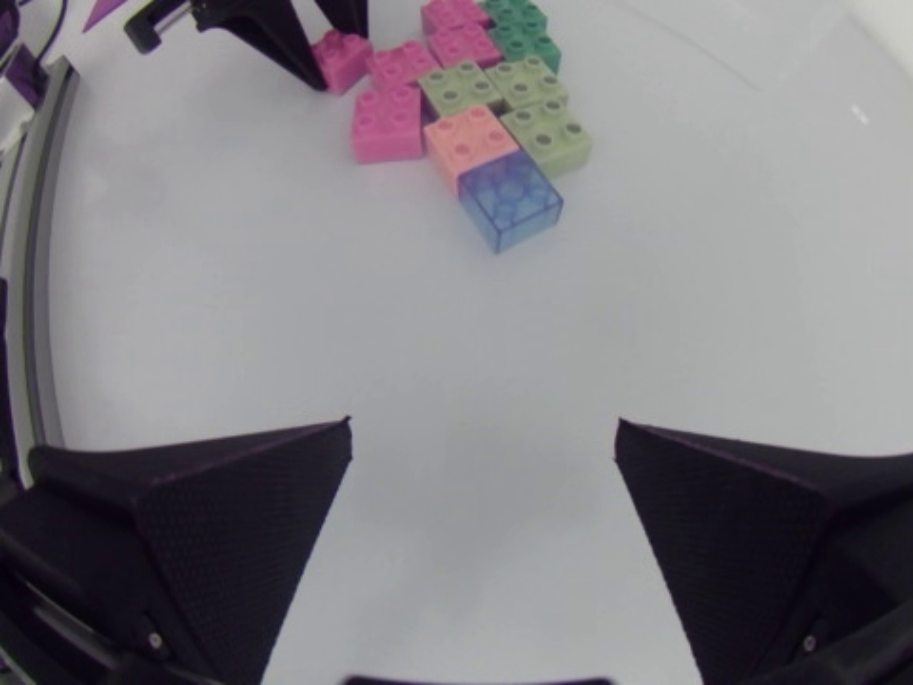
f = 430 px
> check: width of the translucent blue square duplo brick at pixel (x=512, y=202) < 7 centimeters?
yep
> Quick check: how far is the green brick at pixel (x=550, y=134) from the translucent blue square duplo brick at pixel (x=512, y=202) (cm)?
Around 4.0 centimeters.
